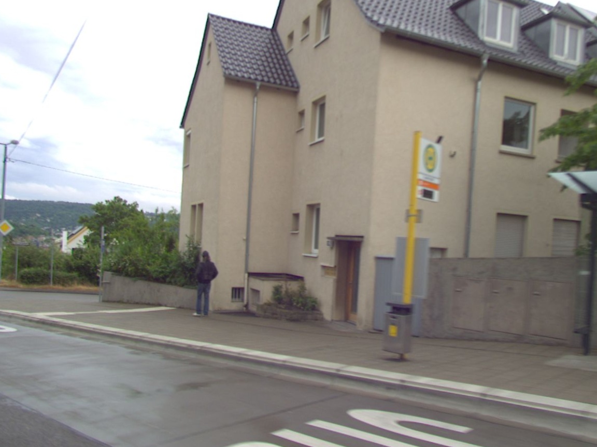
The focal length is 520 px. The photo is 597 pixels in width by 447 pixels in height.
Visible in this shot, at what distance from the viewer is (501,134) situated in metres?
13.6

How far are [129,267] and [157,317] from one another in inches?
282

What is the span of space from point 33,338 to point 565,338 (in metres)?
10.7

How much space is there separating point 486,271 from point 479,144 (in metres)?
4.38

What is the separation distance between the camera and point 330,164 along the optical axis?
46.2 feet

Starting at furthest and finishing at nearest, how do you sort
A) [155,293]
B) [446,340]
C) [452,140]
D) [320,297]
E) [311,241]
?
[155,293] → [311,241] → [320,297] → [452,140] → [446,340]

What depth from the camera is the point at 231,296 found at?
1593cm

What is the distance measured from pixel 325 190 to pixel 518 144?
20.3ft

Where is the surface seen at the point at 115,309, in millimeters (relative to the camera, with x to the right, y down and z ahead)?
(-6285, 2897, 17768)

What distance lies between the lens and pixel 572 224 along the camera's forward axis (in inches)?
582

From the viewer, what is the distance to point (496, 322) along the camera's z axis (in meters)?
9.83

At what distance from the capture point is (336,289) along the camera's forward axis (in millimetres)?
13454

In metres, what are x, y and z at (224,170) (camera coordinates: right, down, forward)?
(-2.24, -1.56, 15.86)

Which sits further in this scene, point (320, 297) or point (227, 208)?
point (227, 208)

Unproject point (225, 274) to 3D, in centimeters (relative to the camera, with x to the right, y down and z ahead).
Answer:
(-224, 153, 1583)

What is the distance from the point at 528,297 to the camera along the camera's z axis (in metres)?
9.49

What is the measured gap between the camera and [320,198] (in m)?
14.5

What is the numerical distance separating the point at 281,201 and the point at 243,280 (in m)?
2.73

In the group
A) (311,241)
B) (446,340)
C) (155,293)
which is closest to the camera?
(446,340)

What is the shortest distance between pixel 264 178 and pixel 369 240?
17.8 ft

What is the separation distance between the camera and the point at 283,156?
16.6 m

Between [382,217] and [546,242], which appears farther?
[546,242]

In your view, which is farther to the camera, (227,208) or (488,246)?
(227,208)
